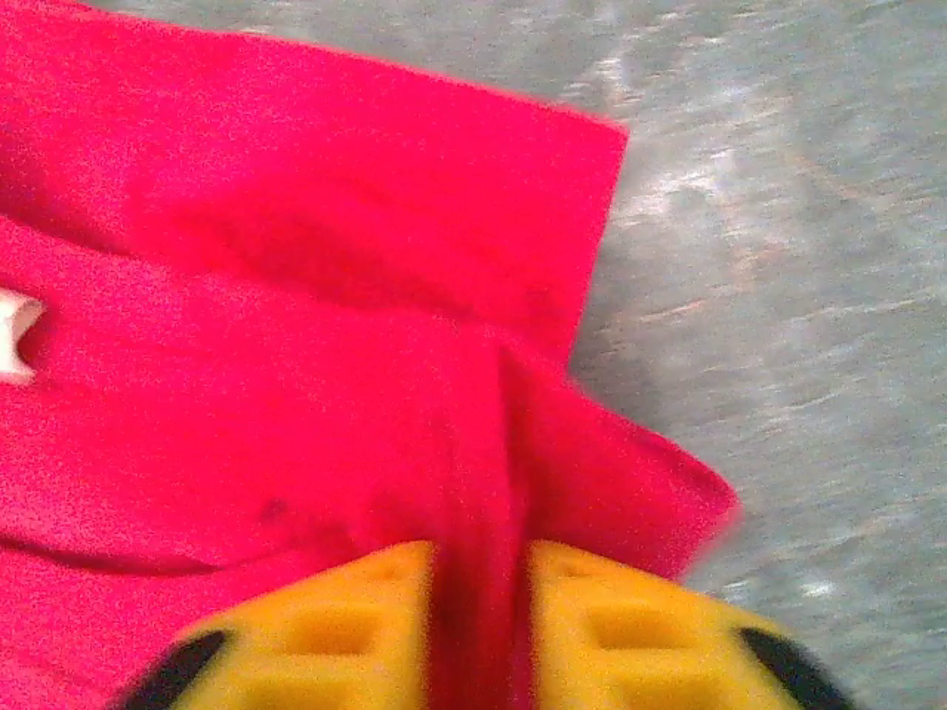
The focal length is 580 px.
**Question:** If a hook dragged the small white tag located at [21, 309] horizontally until it lined up with the picture's centre, would it move left or right?
**Answer:** right

**Question:** A puck slides from the small white tag located at [21, 309] horizontally toward the right border of the image. Will it go over the image's central vertical line?
**Answer:** yes

